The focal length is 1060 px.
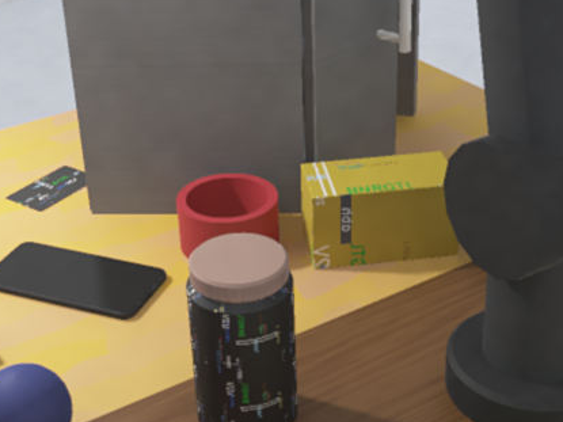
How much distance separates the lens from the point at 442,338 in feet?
2.789

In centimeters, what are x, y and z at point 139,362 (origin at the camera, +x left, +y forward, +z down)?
(11.2, 83.4, 11.9)

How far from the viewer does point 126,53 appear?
0.954 m

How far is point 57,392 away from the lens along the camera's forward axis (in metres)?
0.722

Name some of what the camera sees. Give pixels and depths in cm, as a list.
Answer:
- card [50, 189]: 108.8 cm

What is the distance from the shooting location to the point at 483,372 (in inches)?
29.79

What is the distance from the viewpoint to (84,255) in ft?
3.147

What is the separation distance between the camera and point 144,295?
0.901 metres

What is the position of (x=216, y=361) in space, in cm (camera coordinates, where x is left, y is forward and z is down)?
(4.4, 71.0, 10.1)

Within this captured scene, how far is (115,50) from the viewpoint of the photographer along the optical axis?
95.3 cm

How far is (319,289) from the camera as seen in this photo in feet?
3.003
